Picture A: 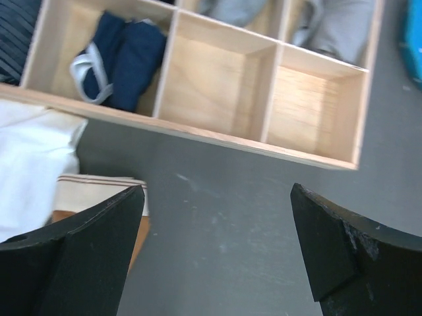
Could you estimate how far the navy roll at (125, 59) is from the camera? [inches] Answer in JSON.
{"answer_in": 9.3}
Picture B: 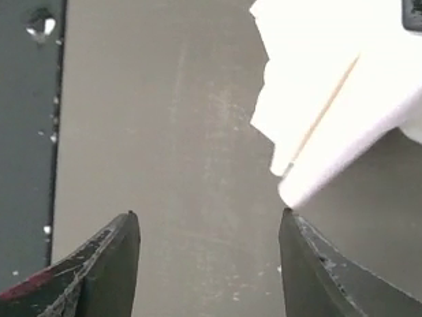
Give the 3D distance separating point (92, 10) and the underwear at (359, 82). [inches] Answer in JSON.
{"answer_in": 8.2}
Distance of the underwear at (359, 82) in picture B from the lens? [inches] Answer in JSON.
{"answer_in": 5.7}
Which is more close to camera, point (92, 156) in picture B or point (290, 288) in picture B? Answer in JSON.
{"answer": "point (290, 288) in picture B"}
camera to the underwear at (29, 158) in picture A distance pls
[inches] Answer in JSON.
{"answer_in": 9.4}
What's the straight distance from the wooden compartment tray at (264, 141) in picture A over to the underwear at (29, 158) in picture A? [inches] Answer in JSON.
{"answer_in": 8.8}
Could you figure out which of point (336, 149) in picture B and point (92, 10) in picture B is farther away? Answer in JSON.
{"answer": "point (92, 10) in picture B"}
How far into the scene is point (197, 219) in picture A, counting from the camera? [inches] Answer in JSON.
{"answer_in": 11.6}
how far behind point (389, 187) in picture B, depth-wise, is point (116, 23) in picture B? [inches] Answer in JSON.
{"answer_in": 1.6}
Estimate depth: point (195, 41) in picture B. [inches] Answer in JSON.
{"answer_in": 11.6}
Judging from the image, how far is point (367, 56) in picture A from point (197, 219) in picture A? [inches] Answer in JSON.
{"answer_in": 10.5}
